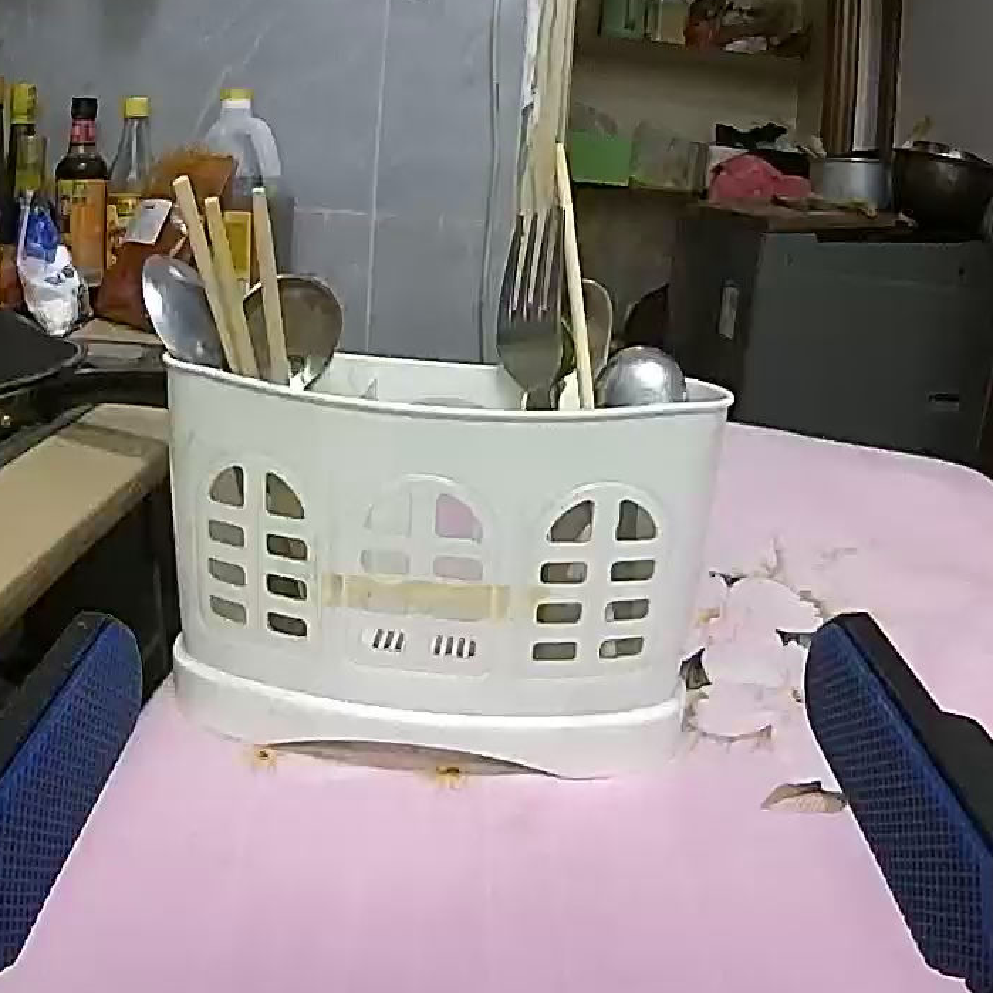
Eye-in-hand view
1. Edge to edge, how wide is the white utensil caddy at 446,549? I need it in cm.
17.6 cm, roughly.
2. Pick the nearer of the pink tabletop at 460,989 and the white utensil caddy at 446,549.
The nearer one is the pink tabletop.
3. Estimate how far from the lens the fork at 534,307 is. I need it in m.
It's roughly 0.307 m from the lens.
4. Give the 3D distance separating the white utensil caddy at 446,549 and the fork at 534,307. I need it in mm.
~96 mm
